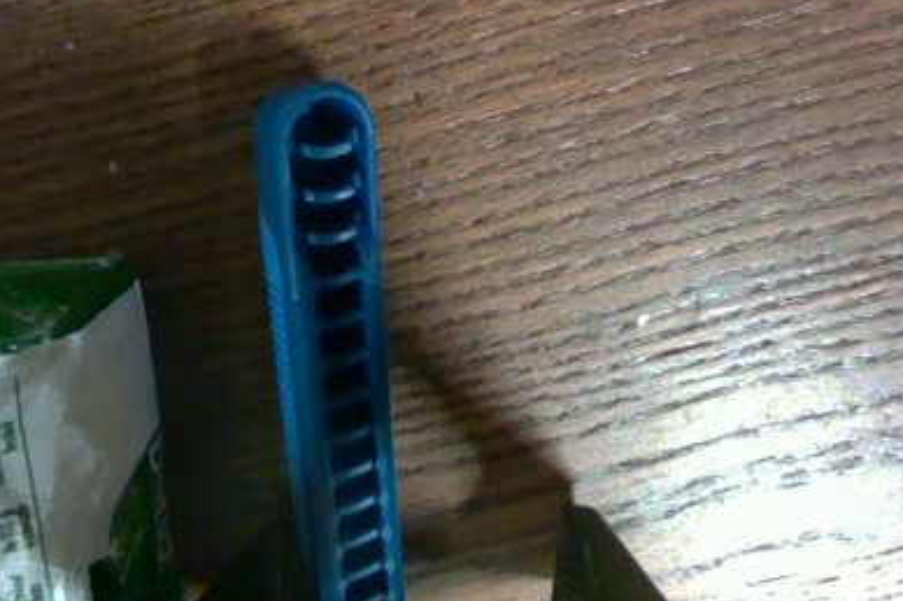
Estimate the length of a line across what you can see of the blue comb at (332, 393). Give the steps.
Physical span ≈ 1.2 cm
Edges: (279, 397), (388, 390)
Apparent span = √((388 − 279)² + (397 − 390)²) = 109 px
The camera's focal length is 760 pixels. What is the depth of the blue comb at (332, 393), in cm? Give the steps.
Depth = focal length × physical span / apparent span = 760 × 1.2 / 109 = 8.4 cm
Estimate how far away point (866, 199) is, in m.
0.089
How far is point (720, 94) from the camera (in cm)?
8.5
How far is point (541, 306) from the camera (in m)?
0.090
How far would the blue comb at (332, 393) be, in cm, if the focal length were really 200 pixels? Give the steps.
Depth = focal length × physical span / apparent span = 200 × 1.2 / 109 = 2.2 cm
